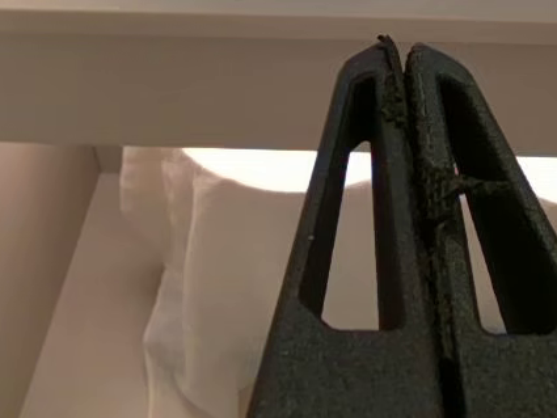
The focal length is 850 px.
Length of the straight line joining the point at (223, 157) and the point at (55, 254) in mm? Number only.
281
Roughly how much farther back than the point at (223, 157) is the point at (81, 188) in mm? Number only.
261
closest to cam between the point at (395, 13) and the point at (118, 315)?
point at (395, 13)
